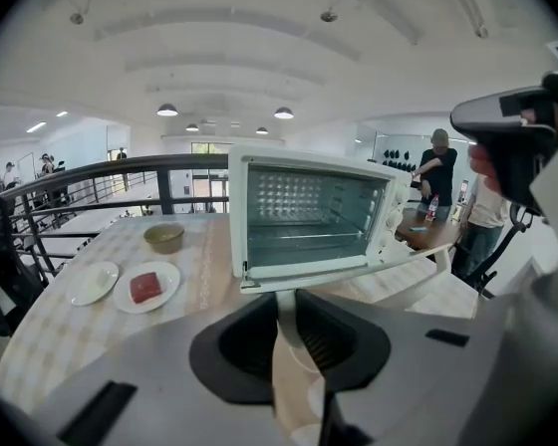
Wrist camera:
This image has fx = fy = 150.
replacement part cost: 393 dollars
**Find the distance between the point at (159, 165) and the camera. Give it in feet.**
approx. 1.9 feet

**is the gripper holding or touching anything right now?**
it seems to be right at the lower front edge of the toaster oven, but i can't tell for sure if it's touching it.

**Guess how far the toaster oven at pixel (239, 220) is from the lens. Give it in feet.**
approx. 0.8 feet

**What distance separates the point at (377, 141) from the camera, in feet?**
approx. 11.8 feet

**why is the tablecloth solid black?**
it isn't black, it's a pale checkered tablecloth.

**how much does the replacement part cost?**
it costs 393 dollars.

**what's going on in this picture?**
a gripper camera looks over a table with a white toaster oven, a bowl and a couple of plates, in a big white room with people in the background.

**How far from the camera would you say the plate at pixel (166, 292) is, in feet?**
approx. 0.8 feet

